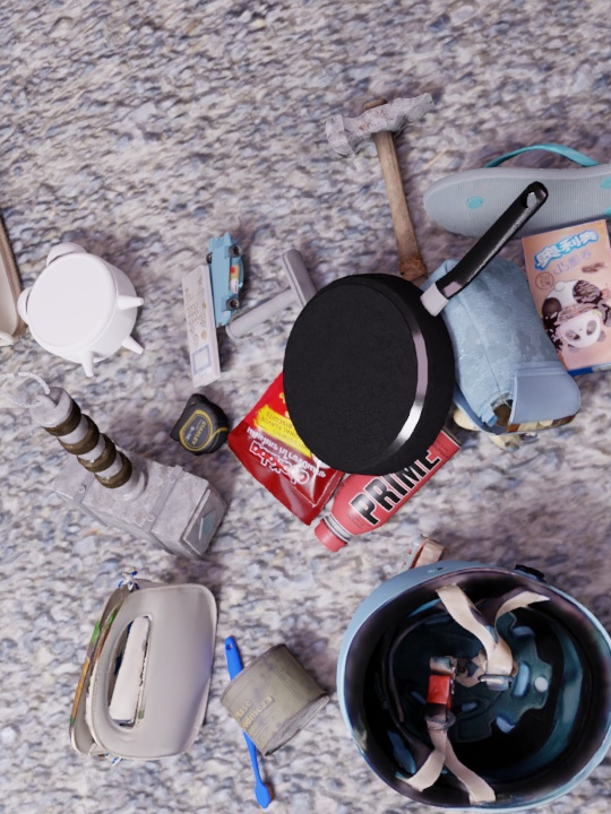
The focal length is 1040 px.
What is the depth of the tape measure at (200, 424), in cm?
117.8
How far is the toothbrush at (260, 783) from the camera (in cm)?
111.9
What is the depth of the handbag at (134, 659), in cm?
107.3
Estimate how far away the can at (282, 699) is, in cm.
107.2
